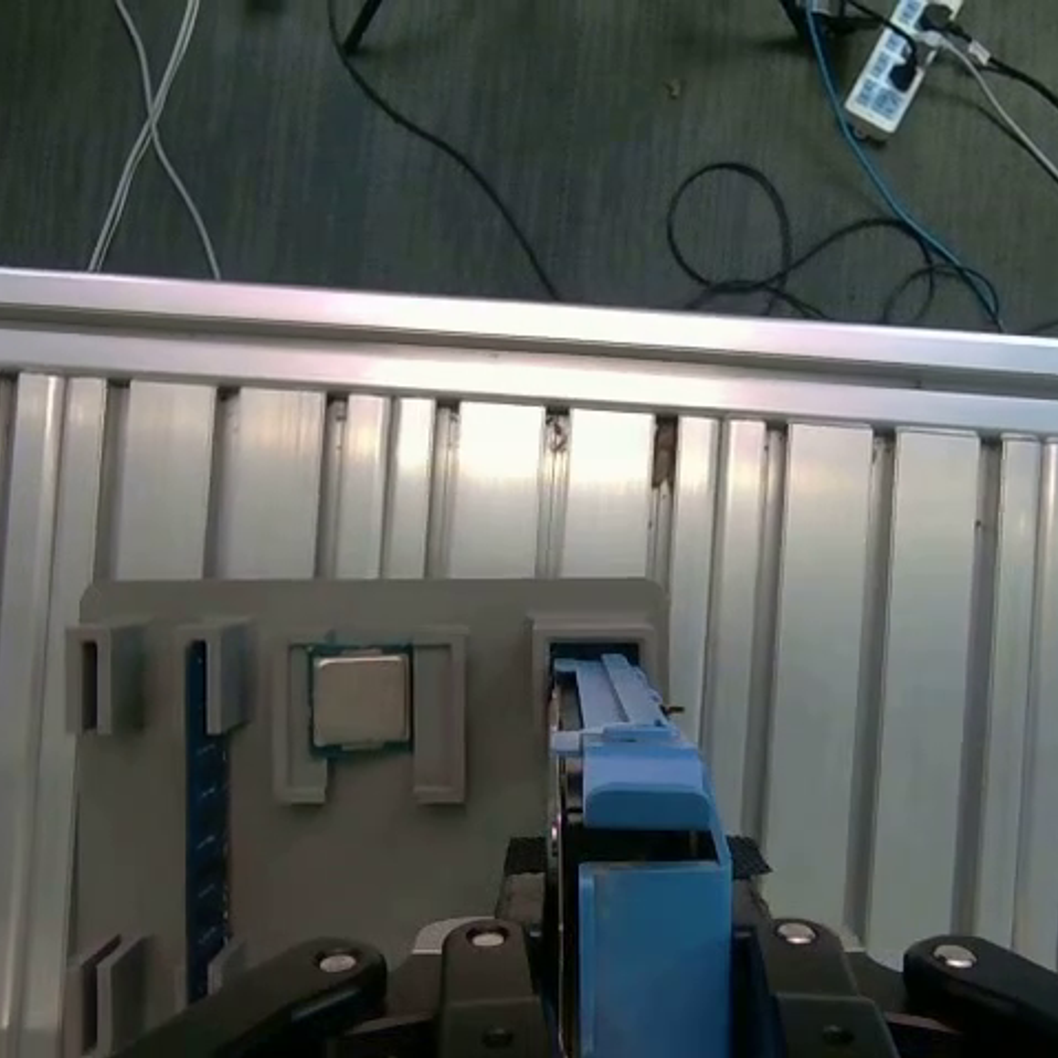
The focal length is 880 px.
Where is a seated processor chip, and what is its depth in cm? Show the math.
Position in the image: (363, 699)
Edges: (312, 700), (409, 700)
Apparent span = 409 - 312 = 97 px
Actual span: about 3.2 cm
Distance = focal length * actual span / apparent span = 880 * 3.2 / 97 = 29.0 cm
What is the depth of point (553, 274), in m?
1.167
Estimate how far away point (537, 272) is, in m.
1.167
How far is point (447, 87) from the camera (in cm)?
116.7
